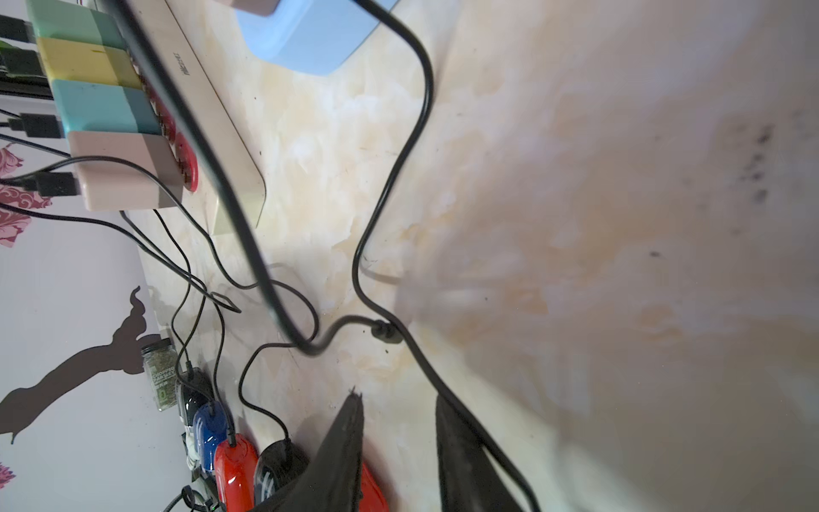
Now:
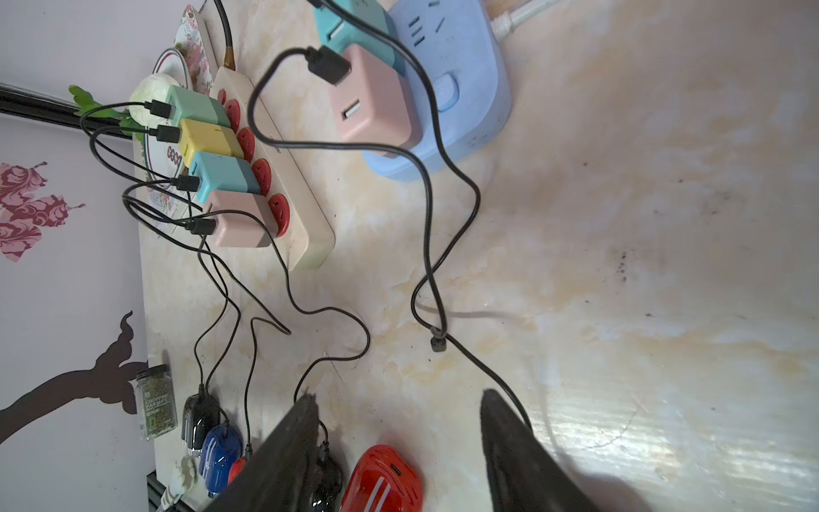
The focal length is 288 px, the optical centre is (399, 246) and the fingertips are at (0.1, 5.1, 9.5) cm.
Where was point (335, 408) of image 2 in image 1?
[297, 399]
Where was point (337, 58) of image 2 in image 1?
out of view
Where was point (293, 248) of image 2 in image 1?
[207, 204]
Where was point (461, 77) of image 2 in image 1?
out of view
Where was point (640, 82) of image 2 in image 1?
out of view
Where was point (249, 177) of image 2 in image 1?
[142, 112]
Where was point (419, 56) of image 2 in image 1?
out of view
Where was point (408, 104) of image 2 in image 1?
out of view
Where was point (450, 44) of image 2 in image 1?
out of view
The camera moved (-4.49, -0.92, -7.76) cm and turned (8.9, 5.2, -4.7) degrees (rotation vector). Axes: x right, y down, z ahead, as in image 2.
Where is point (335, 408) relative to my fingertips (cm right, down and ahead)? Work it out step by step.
Match in image 1: (297, 399)
Lens distortion: small
Without the rotation = (297, 399) rotated by (-8.9, -5.2, 4.7) degrees = (238, 459)
Shift in x = 238 - 335 = -97 px
Pixels from centre = 238 - 399 = -161 px
Depth = (focal length * move right - pixels from centre * move ahead) / shift = (288 * (-4.49) - (-161) * (-7.76)) / (-97) = (-1293.12 - 1249.36) / (-97) = -2542.48 / (-97) = 26.2 cm
Right of the camera ≈ -5.8 cm
Down from the camera ≈ 13.8 cm
Offset = (right, down, depth) - fingertips = (-5.8, 13.8, 26.2) - (0.1, 5.1, 9.5) = (-5.9, 8.7, 16.7) cm
If I closed now, would that point be between the fingertips? no
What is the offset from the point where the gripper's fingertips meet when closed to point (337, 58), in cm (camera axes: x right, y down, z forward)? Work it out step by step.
Match in image 1: out of view, so can't triangulate
Estimated depth ≈ 13.5 cm
Right of the camera ≈ -2.9 cm
Down from the camera ≈ -8.2 cm
Offset = (right, down, depth) - fingertips = (-2.9, -8.2, 13.5) - (0.1, 5.1, 9.5) = (-3.0, -13.3, 4.0) cm
If I closed now, would that point be between the fingertips? no
